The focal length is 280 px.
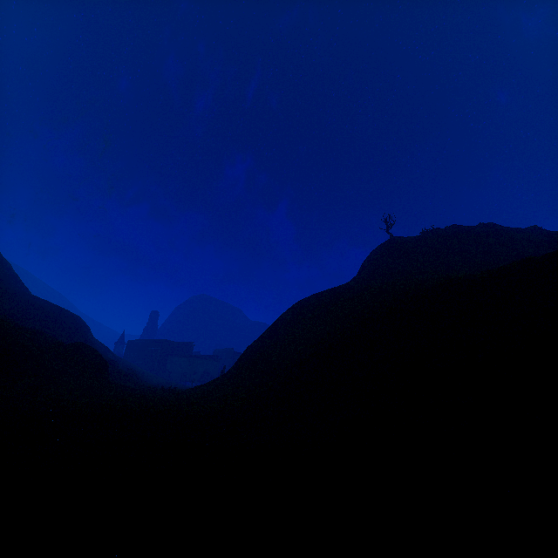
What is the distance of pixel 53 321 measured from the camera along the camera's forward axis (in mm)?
37812

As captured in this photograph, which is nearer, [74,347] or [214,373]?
[74,347]

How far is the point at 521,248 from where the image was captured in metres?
28.3

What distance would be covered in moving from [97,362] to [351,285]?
78.2ft

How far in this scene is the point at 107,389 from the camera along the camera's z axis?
64.9 ft

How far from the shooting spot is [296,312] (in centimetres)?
2830

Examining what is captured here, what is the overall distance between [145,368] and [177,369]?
1078cm

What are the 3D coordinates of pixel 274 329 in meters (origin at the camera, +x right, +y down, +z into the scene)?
(-0.48, 4.98, 27.69)

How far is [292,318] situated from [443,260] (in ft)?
56.3

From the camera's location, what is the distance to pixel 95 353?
2369cm

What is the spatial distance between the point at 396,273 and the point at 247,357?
17.6m

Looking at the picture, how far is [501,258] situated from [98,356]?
37.2 m

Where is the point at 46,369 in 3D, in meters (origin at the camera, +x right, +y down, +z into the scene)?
(-13.73, 5.33, 16.48)

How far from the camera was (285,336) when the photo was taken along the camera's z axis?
966 inches

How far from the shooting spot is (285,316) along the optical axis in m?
29.1

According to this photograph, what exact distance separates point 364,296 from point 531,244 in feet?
71.2

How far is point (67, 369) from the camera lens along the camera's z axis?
19.4 meters

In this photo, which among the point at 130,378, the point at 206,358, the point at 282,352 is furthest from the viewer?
the point at 206,358

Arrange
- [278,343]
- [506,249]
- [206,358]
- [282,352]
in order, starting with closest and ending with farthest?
[282,352]
[278,343]
[506,249]
[206,358]

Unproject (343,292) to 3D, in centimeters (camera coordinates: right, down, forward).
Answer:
(608, 128, 2647)

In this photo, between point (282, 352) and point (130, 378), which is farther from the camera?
point (130, 378)

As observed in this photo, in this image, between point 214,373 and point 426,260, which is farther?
point 214,373

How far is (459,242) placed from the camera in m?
31.0
